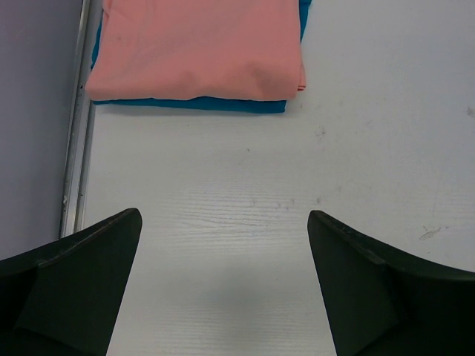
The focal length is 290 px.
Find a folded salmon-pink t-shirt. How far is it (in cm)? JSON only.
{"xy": [197, 47], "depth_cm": 30.8}
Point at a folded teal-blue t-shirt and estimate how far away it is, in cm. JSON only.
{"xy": [223, 105], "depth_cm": 35.1}
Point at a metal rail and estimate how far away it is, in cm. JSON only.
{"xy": [79, 133], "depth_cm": 38.9}
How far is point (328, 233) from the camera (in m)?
0.118
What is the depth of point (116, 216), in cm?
13.1
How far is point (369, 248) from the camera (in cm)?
9.2
